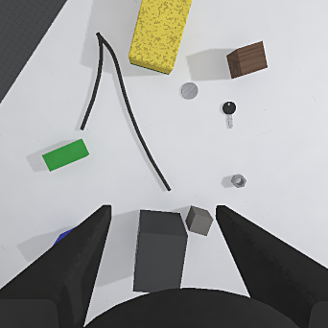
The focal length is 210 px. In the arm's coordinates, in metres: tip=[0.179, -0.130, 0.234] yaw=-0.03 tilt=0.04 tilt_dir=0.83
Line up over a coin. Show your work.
Coin: at (189, 90)
Spot straight below the gripper: (152, 154)
Offset right in the image ≈ 0.056 m
Offset up in the image ≈ 0.101 m
Image right, in the arm's axes = (cos(yaw), sin(yaw)) = (cos(-0.03), sin(-0.03)) = (1.000, -0.030)
Image up, in the arm's axes = (-sin(yaw), cos(yaw)) = (0.030, 1.000)
Move = offset right * image right + offset up * image up = 0.056 * (1.000, -0.030) + 0.101 * (0.030, 1.000) = (0.059, 0.099) m
Goal = tip + move = (0.179, -0.130) + (0.059, 0.099) = (0.238, -0.031) m
Length of the move = sqrt(0.059^2 + 0.099^2) = 0.115 m
Lined up before the move (within 0.02 m)? 0.115 >= 0.02, so no
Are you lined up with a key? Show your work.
Key: at (229, 111)
Spot straight below the gripper: (152, 154)
Offset right in the image ≈ 0.121 m
Offset up in the image ≈ 0.069 m
Image right, in the arm's axes = (cos(yaw), sin(yaw)) = (cos(-0.03), sin(-0.03)) = (1.000, -0.030)
Image up, in the arm's axes = (-sin(yaw), cos(yaw)) = (0.030, 1.000)
Move = offset right * image right + offset up * image up = 0.121 * (1.000, -0.030) + 0.069 * (0.030, 1.000) = (0.123, 0.065) m
Goal = tip + move = (0.179, -0.130) + (0.123, 0.065) = (0.302, -0.065) m
Length of the move = sqrt(0.123^2 + 0.065^2) = 0.139 m
Lined up (within 0.02 m)? 0.139 >= 0.02, so no
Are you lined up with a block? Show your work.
Block: at (65, 154)
Spot straight below the gripper: (152, 154)
Offset right in the image ≈ -0.134 m
Offset up in the image ≈ 0.003 m
Image right, in the arm's axes = (cos(yaw), sin(yaw)) = (cos(-0.03), sin(-0.03)) = (1.000, -0.030)
Image up, in the arm's axes = (-sin(yaw), cos(yaw)) = (0.030, 1.000)
Move = offset right * image right + offset up * image up = -0.134 * (1.000, -0.030) + 0.003 * (0.030, 1.000) = (-0.134, 0.007) m
Goal = tip + move = (0.179, -0.130) + (-0.134, 0.007) = (0.045, -0.123) m
Length of the move = sqrt((-0.134)^2 + 0.007^2) = 0.134 m
Lined up (within 0.02 m)? 0.134 >= 0.02, so no
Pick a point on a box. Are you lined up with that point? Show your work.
Box: at (159, 251)
Spot straight below the gripper: (152, 154)
Offset right in the image ≈ 0.008 m
Offset up in the image ≈ -0.125 m
Image right, in the arm's axes = (cos(yaw), sin(yaw)) = (cos(-0.03), sin(-0.03)) = (1.000, -0.030)
Image up, in the arm's axes = (-sin(yaw), cos(yaw)) = (0.030, 1.000)
Move = offset right * image right + offset up * image up = 0.008 * (1.000, -0.030) + (-0.125) * (0.030, 1.000) = (0.004, -0.125) m
Goal = tip + move = (0.179, -0.130) + (0.004, -0.125) = (0.183, -0.255) m
Length of the move = sqrt(0.004^2 + (-0.125)^2) = 0.125 m
Lined up (within 0.02 m)? 0.125 >= 0.02, so no
